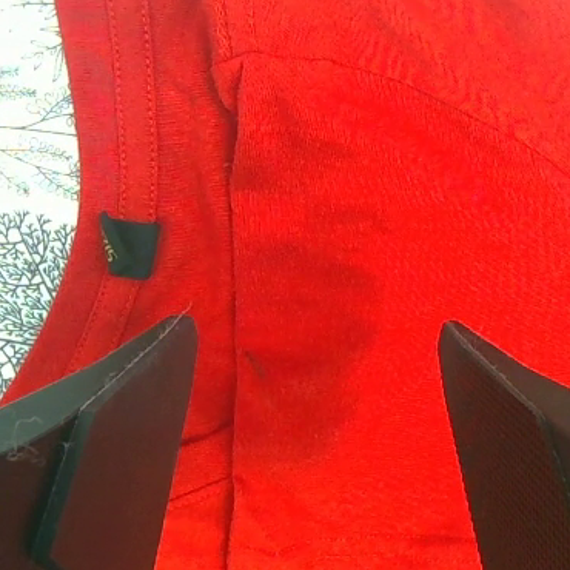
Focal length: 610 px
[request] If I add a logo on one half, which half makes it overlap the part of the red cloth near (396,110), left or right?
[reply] right
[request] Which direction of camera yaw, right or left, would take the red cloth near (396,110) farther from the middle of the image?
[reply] left
